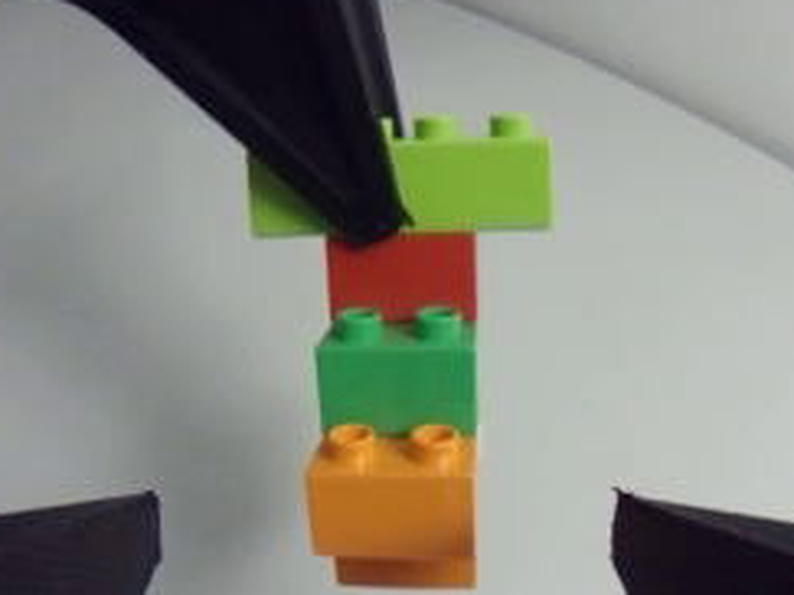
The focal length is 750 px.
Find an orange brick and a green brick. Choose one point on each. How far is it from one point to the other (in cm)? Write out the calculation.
Orange brick: at (393, 488), depth ≈ 12.9 cm
Green brick: at (393, 364), depth ≈ 14.1 cm
Gap in the image plane ≈ 2.1 cm
Depth gap = 14.1 - 12.9 = 1.2 cm
Straight-line distance = sqrt(gap in the image plane^2 + depth gap^2) = sqrt(2.1^2 + 1.2^2) = 2.4 cm
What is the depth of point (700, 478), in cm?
34.7
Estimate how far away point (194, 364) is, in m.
0.376
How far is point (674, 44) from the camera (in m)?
0.645
